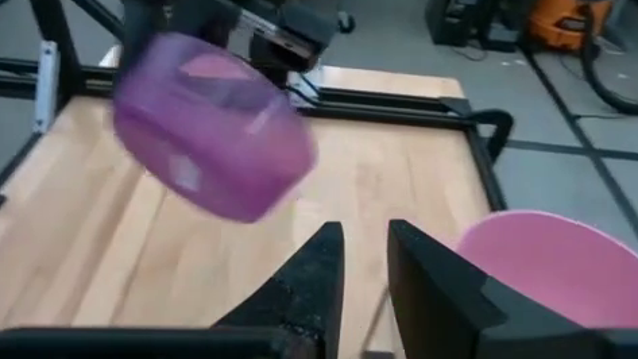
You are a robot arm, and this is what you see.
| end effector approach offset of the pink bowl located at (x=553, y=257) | 16.7cm |
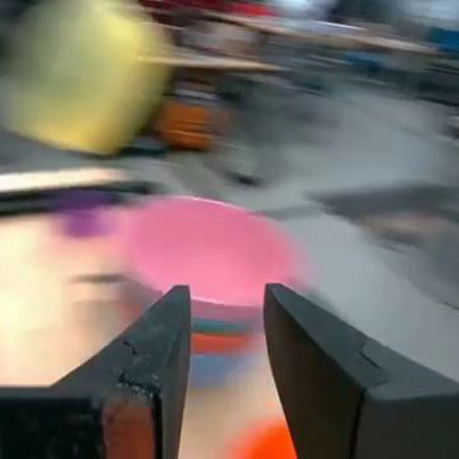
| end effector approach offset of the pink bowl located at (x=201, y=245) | 26.5cm |
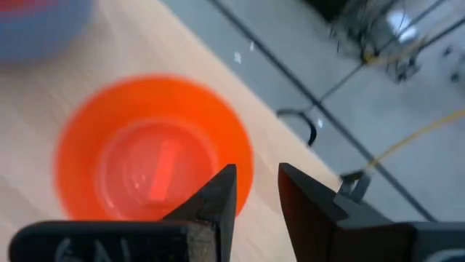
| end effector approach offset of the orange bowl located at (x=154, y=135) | 8.5cm |
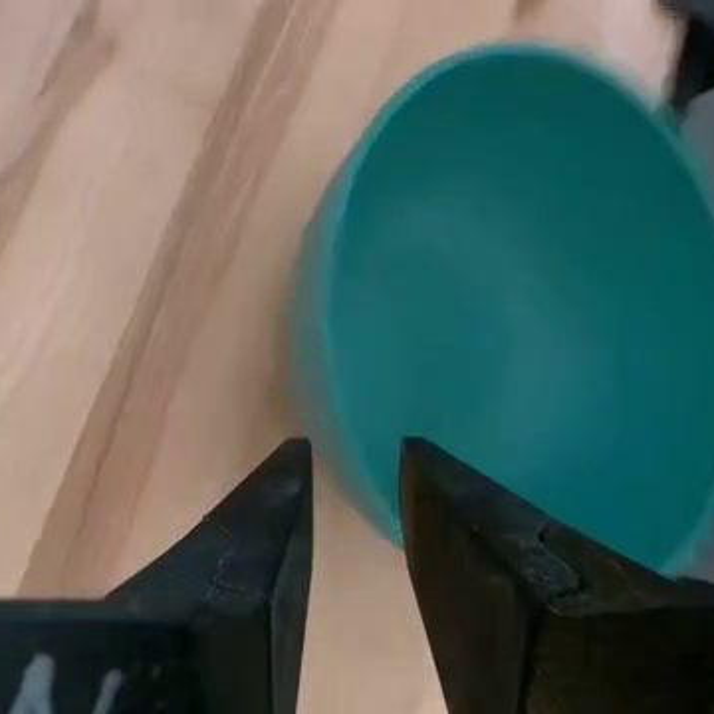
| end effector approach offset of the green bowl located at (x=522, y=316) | 12.4cm |
